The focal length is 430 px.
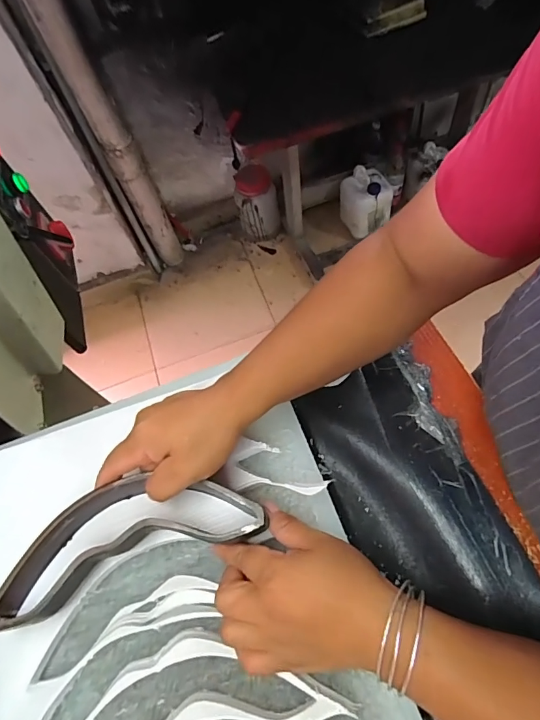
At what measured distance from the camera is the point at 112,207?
159.1cm

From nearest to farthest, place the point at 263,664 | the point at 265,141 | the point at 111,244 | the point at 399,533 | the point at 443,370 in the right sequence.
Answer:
the point at 263,664 < the point at 399,533 < the point at 443,370 < the point at 265,141 < the point at 111,244

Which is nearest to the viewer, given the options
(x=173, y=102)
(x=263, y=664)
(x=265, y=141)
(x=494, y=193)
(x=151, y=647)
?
(x=494, y=193)

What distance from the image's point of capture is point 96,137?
1384 mm

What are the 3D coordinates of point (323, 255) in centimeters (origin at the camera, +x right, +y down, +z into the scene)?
(23.3, -44.6, 179.1)

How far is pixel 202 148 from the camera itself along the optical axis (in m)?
1.671

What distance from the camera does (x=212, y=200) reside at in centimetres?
188.6

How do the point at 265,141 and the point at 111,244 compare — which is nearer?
the point at 265,141

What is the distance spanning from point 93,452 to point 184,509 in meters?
0.113

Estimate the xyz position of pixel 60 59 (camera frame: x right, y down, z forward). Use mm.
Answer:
(-558, -809, 1175)

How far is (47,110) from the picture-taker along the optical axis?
121.5 cm

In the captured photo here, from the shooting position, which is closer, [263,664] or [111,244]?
[263,664]

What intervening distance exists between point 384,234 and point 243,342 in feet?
4.526

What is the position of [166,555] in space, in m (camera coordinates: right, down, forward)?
(-0.088, 0.169, 0.376)

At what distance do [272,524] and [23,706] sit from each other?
0.226m

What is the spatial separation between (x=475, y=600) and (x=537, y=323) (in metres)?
0.249

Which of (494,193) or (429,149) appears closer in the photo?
(494,193)

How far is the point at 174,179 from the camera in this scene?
1.743 meters

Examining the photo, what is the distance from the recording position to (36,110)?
1199 millimetres

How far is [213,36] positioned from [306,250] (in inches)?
30.74

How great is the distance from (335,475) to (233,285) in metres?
1.534

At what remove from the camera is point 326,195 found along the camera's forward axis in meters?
1.808

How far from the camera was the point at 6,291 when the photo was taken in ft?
1.496
